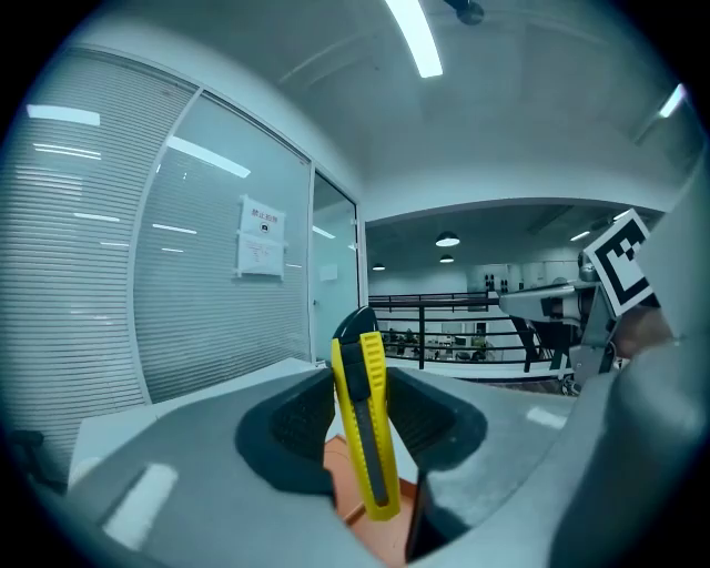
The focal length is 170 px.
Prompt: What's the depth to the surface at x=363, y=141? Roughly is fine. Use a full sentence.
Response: The distance between the lens and the surface at x=363, y=141 is 7 ft.

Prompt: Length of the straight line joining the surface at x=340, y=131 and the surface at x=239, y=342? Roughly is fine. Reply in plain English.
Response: Straight-line distance, the surface at x=340, y=131 to the surface at x=239, y=342: 8 ft.

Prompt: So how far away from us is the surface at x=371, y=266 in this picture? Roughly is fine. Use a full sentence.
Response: The surface at x=371, y=266 sits 21 ft from the camera.

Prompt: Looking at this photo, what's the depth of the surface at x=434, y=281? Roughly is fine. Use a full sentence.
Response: The depth at the surface at x=434, y=281 is 20 ft.

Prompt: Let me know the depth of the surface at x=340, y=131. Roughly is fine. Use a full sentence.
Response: The surface at x=340, y=131 appears at a camera distance of 6 ft.

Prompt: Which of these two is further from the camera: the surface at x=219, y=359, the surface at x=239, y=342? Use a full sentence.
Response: Out of the surface at x=219, y=359 and the surface at x=239, y=342, the one further from the camera is the surface at x=239, y=342.

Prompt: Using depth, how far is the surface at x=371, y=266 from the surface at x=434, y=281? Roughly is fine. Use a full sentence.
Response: The direct distance between the surface at x=371, y=266 and the surface at x=434, y=281 works out to 8 ft.

